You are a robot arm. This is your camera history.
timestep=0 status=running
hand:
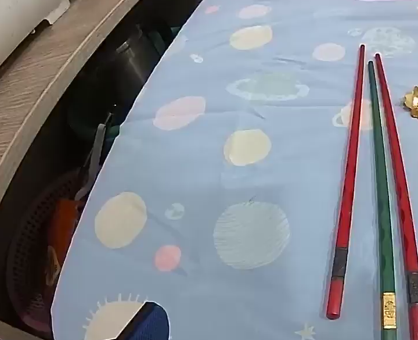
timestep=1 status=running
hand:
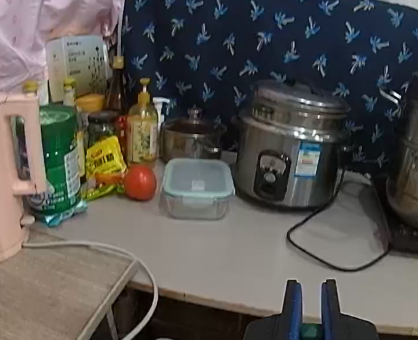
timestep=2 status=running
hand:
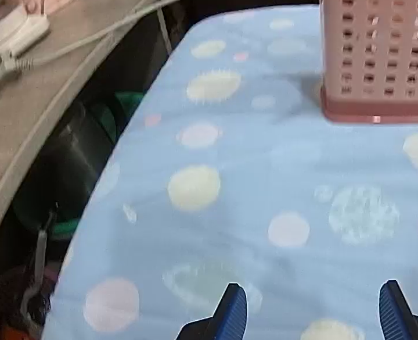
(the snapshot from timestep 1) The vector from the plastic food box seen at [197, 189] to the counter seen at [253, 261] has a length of 19 centimetres.
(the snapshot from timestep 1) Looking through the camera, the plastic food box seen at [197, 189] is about 71 centimetres away.
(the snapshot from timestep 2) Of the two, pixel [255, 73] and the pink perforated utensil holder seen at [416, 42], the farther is pixel [255, 73].
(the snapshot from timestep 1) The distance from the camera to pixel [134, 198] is 79 centimetres.
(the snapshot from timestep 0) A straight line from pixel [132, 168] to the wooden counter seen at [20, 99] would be 15 centimetres long.
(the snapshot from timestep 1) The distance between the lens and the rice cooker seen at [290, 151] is 71 centimetres.
